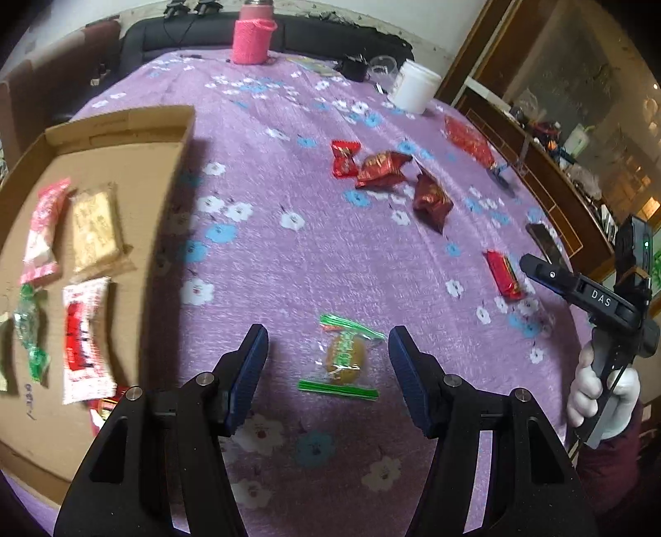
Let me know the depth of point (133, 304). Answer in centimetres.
11.5 cm.
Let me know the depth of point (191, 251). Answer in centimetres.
14.9 cm.
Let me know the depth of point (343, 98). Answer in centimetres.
33.9 cm.
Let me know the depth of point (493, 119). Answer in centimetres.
92.2 cm.
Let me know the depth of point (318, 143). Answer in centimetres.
25.7 cm.
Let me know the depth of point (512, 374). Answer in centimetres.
17.0 cm.
